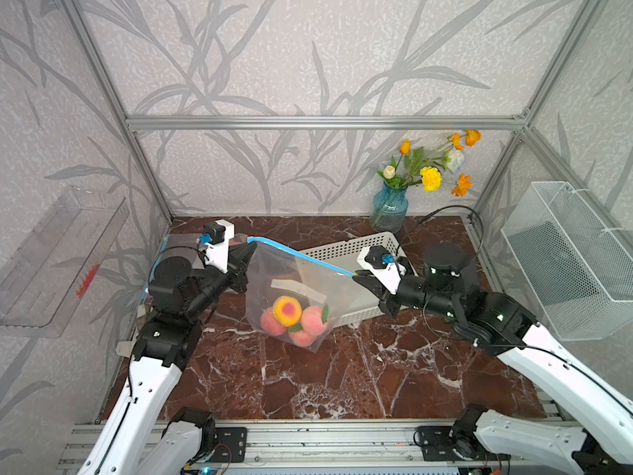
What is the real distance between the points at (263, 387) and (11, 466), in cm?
51.4
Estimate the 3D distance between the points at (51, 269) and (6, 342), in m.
0.17
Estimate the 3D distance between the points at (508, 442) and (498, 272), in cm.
68.4
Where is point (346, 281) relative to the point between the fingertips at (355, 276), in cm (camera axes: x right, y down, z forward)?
-1.7, 1.1, 0.4
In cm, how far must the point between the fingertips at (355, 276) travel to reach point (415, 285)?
13.4
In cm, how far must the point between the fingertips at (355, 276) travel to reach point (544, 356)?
32.3
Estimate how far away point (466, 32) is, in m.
0.81
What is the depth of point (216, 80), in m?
0.89
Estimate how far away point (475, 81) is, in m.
0.90
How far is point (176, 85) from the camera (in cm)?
89.4
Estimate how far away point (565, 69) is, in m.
0.83
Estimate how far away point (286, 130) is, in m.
1.01
